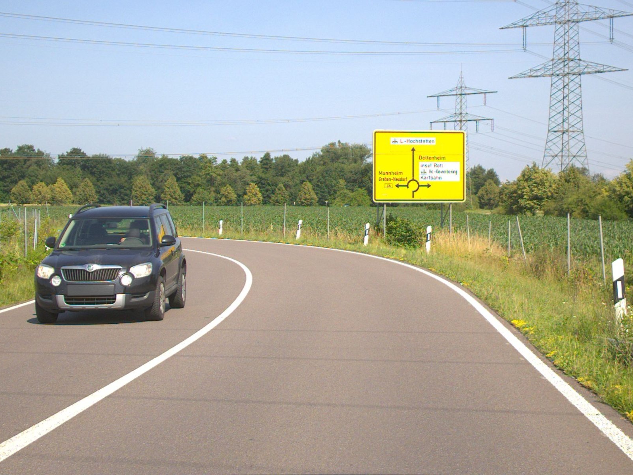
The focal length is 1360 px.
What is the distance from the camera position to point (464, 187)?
49974mm

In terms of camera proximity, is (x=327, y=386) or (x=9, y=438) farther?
(x=327, y=386)

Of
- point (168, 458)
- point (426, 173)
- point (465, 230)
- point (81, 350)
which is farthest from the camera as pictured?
point (426, 173)

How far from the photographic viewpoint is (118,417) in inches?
400

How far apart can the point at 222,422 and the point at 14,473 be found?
2192mm

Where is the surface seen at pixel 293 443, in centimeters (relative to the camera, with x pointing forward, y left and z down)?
(893, 15, 135)

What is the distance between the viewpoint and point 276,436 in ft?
29.9

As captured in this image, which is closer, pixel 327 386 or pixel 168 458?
pixel 168 458

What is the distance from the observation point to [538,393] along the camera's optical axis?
11.3m

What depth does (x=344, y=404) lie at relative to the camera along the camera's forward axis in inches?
422

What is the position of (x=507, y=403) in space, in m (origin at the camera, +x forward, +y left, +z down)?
(10.64, -1.50, 1.29)

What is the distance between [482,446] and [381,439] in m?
0.71

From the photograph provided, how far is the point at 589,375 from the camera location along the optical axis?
12116 mm

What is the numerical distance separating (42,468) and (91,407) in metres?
2.48

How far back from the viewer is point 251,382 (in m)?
12.1

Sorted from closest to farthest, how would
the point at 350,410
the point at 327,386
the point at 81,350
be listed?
the point at 350,410
the point at 327,386
the point at 81,350

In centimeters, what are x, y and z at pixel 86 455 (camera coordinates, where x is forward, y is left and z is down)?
(851, 144, 136)

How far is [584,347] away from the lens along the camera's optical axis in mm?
13766

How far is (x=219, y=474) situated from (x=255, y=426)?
6.02 feet

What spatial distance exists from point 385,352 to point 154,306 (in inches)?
241

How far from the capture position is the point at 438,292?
23.9 meters

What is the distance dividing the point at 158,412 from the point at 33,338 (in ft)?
21.7

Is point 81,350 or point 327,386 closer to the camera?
point 327,386
